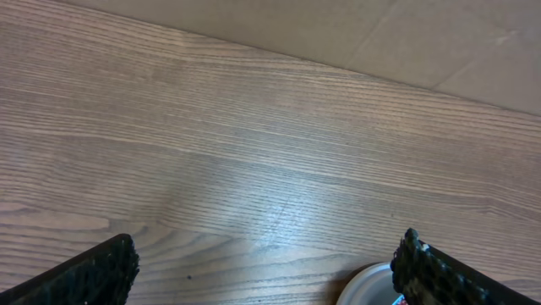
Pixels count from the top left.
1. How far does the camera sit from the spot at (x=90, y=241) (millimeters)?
285 mm
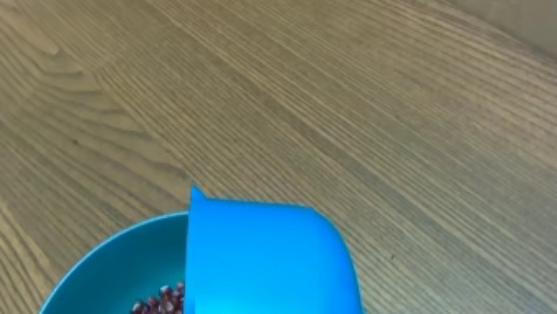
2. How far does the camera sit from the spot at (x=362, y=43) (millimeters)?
450 mm
